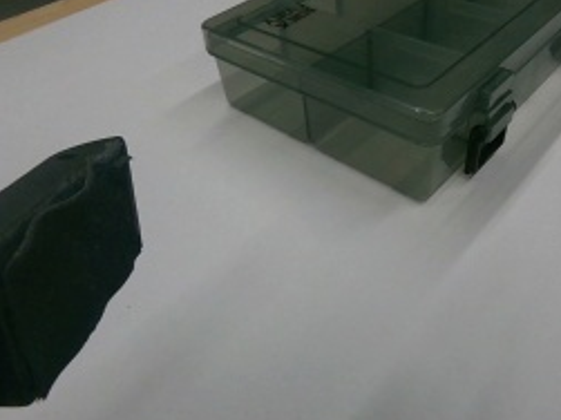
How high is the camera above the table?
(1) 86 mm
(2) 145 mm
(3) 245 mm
(2) 145 mm
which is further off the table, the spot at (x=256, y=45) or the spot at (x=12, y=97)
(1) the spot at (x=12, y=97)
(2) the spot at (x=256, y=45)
(2) the spot at (x=256, y=45)
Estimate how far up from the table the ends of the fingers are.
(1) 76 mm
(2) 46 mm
(1) 76 mm
